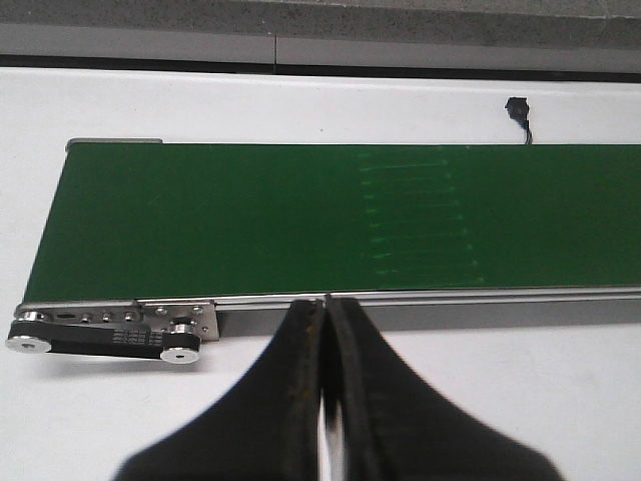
Tell me how far into the scene the spot at (x=381, y=284) sits, measured from the camera. Roughly is fine. Spell it out.
Thirty-six centimetres.
Tell me which of the spot at (x=363, y=293) and the spot at (x=225, y=313) is more distant from the lens.
The spot at (x=225, y=313).
For this image, determine the depth of the spot at (x=252, y=256). Roughly is fine. Spell it out.
Thirty-seven centimetres.
How far is the spot at (x=155, y=162) from where the picture was taken? Roughly is fine. Spell it out.
Forty-one centimetres.
